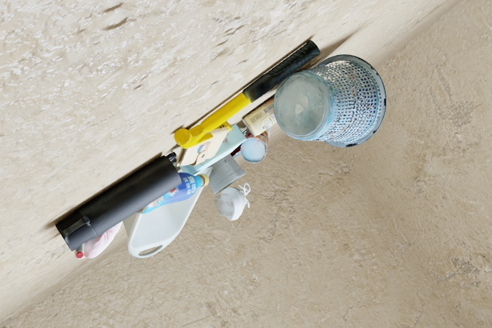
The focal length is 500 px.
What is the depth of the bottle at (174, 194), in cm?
111.2
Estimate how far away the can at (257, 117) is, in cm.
125.6
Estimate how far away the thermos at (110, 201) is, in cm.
94.3
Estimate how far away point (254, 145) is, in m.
1.341
